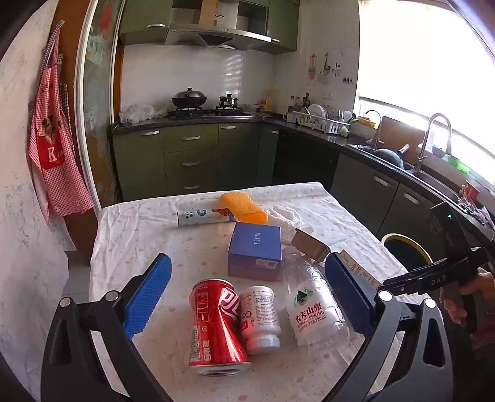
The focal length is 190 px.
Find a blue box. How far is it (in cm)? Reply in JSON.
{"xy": [255, 250], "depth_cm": 26.4}
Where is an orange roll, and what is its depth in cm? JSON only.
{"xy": [244, 212], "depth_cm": 32.7}
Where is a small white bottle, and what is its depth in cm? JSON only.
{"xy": [260, 318], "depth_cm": 18.3}
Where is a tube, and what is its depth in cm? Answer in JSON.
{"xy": [201, 216], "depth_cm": 37.3}
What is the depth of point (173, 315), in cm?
21.1
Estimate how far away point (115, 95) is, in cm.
121.2
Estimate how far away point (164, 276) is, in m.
0.097
